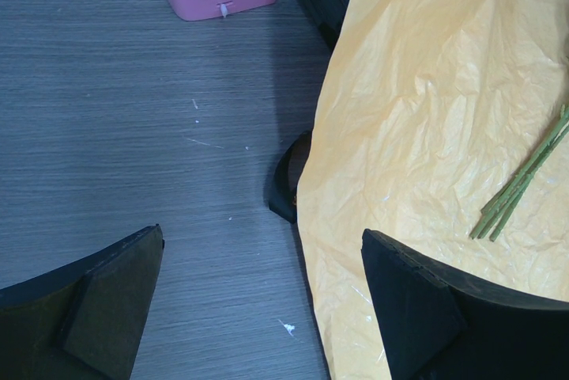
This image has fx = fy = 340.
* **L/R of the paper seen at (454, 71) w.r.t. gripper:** Right.
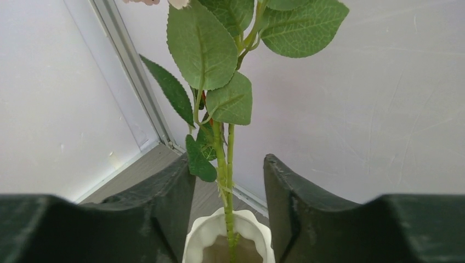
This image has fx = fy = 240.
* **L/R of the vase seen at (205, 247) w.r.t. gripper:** Left.
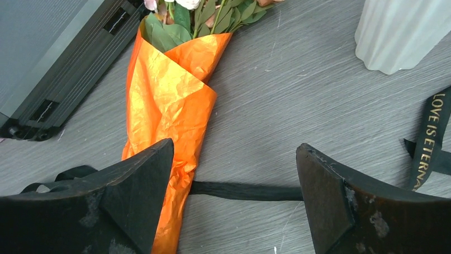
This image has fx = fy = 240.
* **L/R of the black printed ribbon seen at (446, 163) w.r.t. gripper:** Right.
